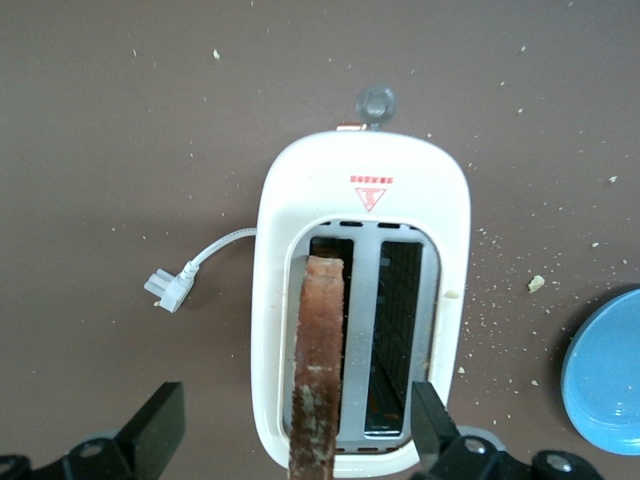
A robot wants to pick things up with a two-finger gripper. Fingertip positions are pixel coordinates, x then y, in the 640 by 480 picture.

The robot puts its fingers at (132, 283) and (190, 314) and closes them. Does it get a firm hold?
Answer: Yes

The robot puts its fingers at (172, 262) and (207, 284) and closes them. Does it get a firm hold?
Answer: Yes

